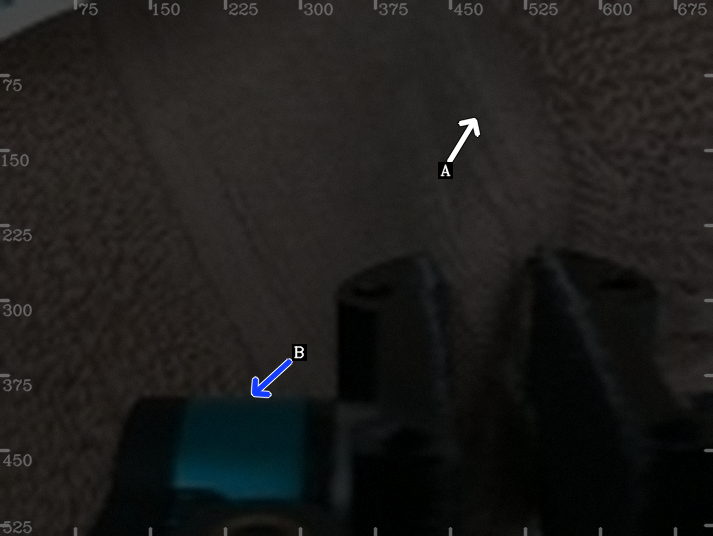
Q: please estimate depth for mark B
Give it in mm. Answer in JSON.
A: {"value_mm": 116}
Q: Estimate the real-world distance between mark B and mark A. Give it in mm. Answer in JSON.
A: {"value_mm": 38}
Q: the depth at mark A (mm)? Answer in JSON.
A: {"value_mm": 127}
